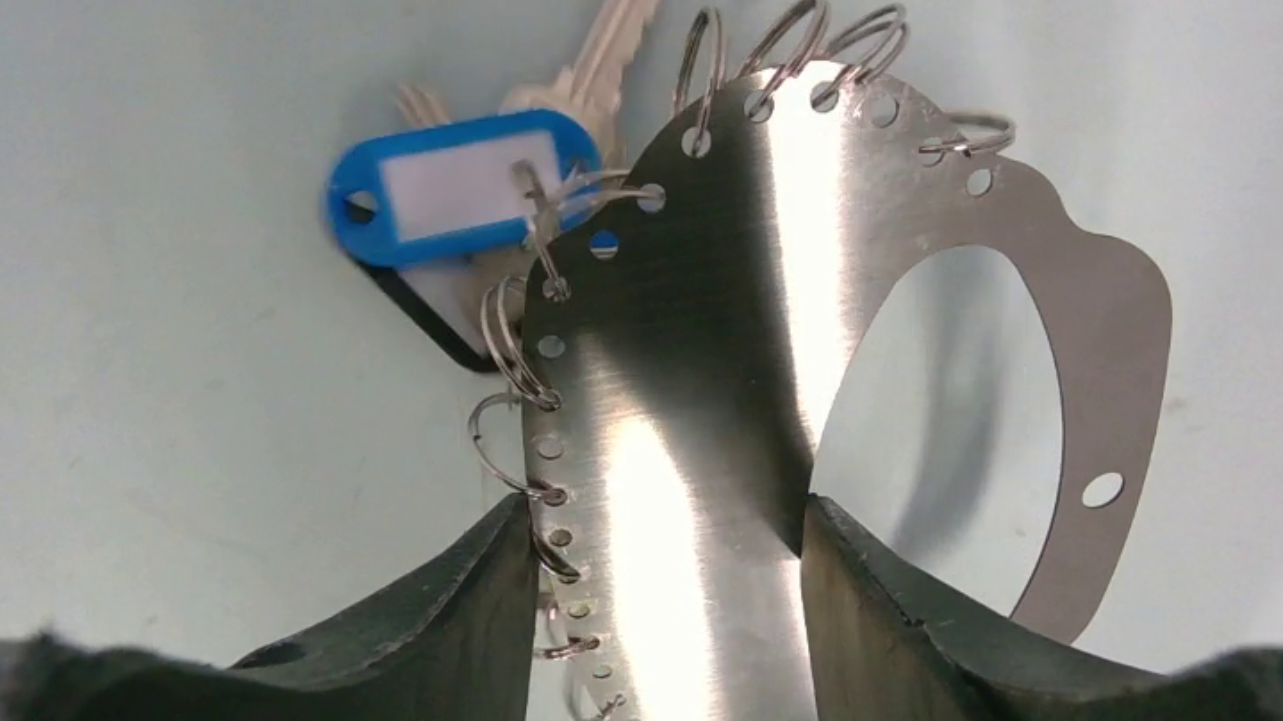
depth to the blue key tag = 14 cm.
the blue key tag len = 5 cm.
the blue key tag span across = 2 cm.
